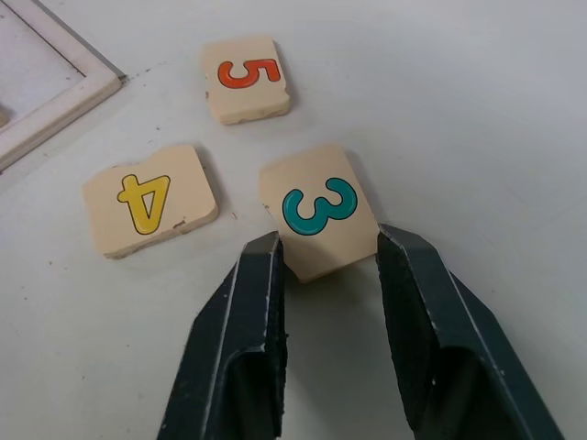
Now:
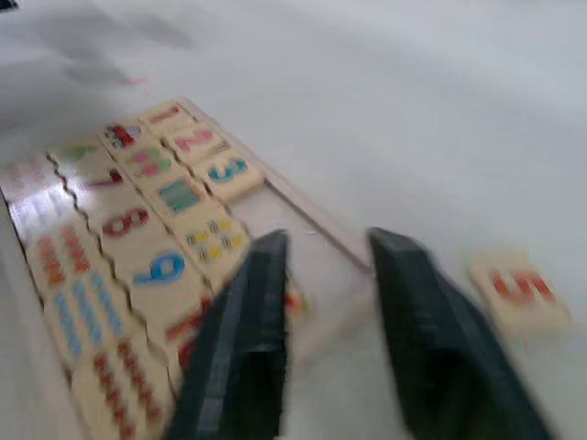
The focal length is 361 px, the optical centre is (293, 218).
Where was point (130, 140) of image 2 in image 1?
out of view
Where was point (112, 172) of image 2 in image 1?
out of view
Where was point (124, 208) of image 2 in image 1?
out of view
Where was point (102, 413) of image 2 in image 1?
out of view
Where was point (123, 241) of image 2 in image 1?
out of view
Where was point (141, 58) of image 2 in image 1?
out of view
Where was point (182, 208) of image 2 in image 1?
out of view
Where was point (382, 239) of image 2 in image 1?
on the gripper
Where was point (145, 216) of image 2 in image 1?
out of view
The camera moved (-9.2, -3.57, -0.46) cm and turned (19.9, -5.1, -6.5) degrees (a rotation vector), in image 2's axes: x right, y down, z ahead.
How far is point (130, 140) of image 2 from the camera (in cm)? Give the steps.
Same point in image 1: out of view, so can't triangulate
Depth ≈ 21.8 cm
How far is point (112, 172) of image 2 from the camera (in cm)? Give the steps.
Same point in image 1: out of view, so can't triangulate
Depth ≈ 19.7 cm
